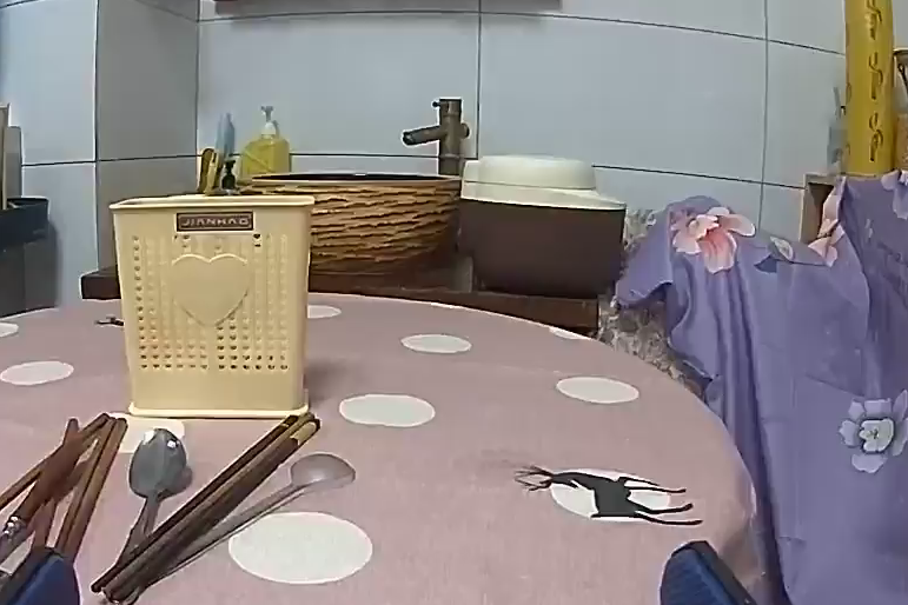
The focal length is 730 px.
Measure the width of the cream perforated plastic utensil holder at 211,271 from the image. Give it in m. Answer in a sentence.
It's about 0.131 metres across.
